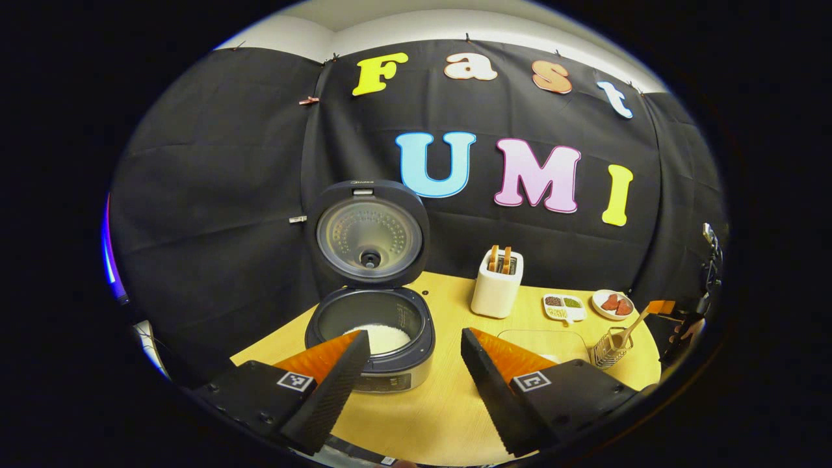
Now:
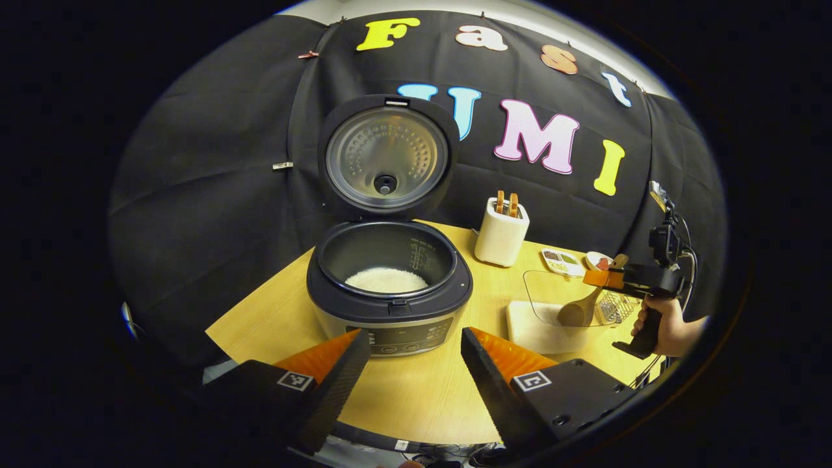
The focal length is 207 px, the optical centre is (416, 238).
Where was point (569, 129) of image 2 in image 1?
[571, 161]
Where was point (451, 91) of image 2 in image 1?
[446, 137]
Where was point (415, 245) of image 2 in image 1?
[400, 309]
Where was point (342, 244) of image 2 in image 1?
[337, 309]
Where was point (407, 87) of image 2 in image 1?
[404, 137]
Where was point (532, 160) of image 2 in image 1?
[533, 203]
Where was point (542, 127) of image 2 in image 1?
[541, 165]
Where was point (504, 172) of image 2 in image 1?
[506, 219]
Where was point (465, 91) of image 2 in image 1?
[460, 135]
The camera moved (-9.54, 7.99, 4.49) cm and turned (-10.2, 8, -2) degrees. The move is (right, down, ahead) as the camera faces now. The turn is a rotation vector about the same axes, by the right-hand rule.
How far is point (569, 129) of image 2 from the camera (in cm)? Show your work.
Match in image 1: (571, 161)
Lens distortion: too large to triangulate
Estimated depth ≈ 54.9 cm
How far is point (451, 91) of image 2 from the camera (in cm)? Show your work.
Match in image 1: (446, 137)
Lens distortion: too large to triangulate
Estimated depth ≈ 60.5 cm
